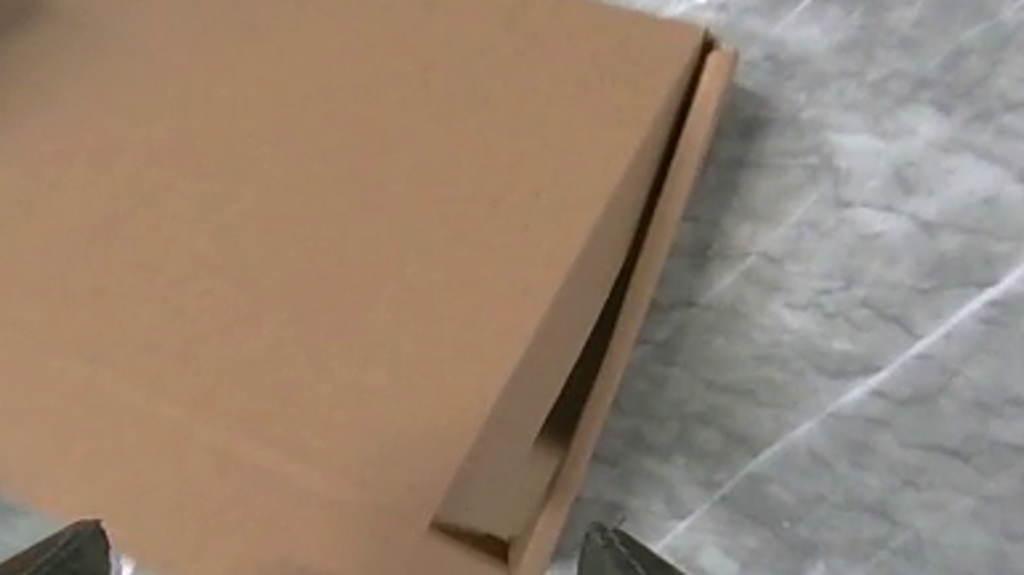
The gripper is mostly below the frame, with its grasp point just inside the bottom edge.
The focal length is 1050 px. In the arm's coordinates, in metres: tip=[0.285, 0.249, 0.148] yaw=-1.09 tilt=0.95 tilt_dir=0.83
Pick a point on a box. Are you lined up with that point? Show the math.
Box: pixel (238, 238)
Where the gripper would land, going straight down: (448, 523)
Error right in the image: about -0.053 m
Error up in the image: about 0.056 m
Image right, in the arm's axes = (cos(yaw), sin(yaw)) = (cos(-1.09), sin(-1.09)) = (0.462, -0.887)
Image up, in the arm's axes = (-sin(yaw), cos(yaw)) = (0.887, 0.462)
Move = error right * image right + error up * image up = -0.053 * (0.462, -0.887) + 0.056 * (0.887, 0.462) = (0.025, 0.073) m
Target = tip + move = (0.285, 0.249) + (0.025, 0.073) = (0.310, 0.322) m
Length of the move = sqrt(0.025^2 + 0.073^2) = 0.077 m
Lined up (within 0.02 m)? 0.077 >= 0.02, so no
